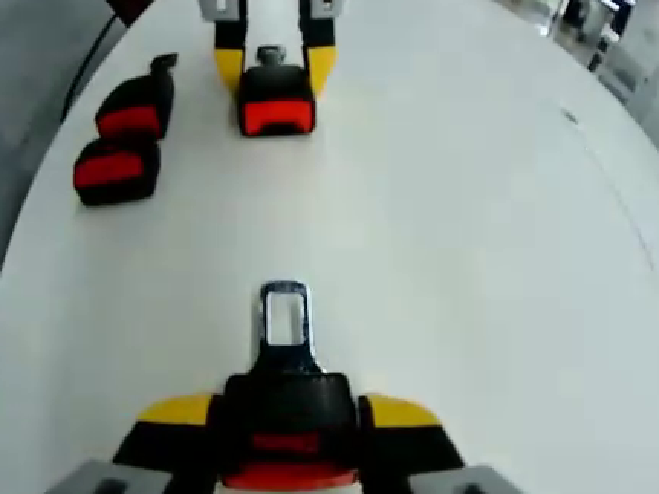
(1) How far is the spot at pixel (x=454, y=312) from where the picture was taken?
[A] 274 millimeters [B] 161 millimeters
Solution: [B] 161 millimeters
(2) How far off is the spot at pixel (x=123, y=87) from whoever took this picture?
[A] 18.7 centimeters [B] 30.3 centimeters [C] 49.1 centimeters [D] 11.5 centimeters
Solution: [A] 18.7 centimeters
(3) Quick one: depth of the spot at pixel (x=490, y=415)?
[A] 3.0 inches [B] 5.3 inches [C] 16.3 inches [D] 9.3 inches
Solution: [B] 5.3 inches
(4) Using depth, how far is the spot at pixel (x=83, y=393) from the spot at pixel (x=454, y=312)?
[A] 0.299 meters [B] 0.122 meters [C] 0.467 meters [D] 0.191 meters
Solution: [D] 0.191 meters
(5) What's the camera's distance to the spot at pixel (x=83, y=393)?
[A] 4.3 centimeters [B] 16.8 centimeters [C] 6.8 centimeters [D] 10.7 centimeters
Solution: [D] 10.7 centimeters
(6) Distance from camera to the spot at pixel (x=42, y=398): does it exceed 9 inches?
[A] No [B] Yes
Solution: [A] No
